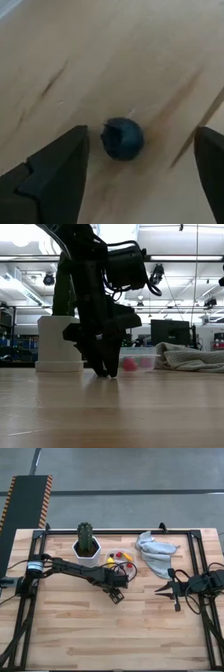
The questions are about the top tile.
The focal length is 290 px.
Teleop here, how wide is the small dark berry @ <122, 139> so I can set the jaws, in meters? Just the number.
0.016
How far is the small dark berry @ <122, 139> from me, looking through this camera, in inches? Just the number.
4.2
